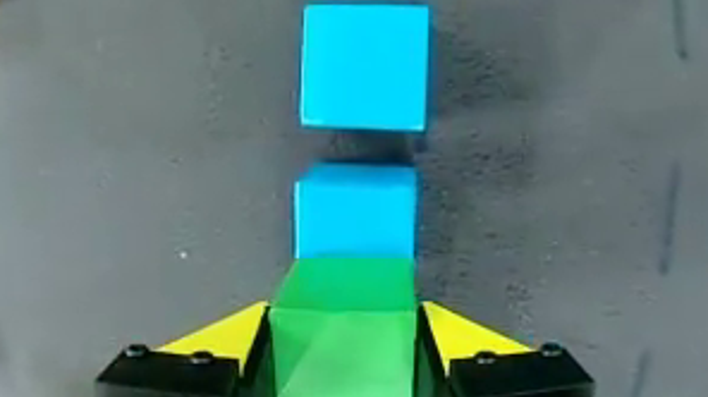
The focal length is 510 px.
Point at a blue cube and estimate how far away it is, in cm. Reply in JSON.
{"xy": [364, 49], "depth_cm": 11.9}
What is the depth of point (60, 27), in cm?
16.0
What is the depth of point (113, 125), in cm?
16.0
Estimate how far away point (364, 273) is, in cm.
10.9
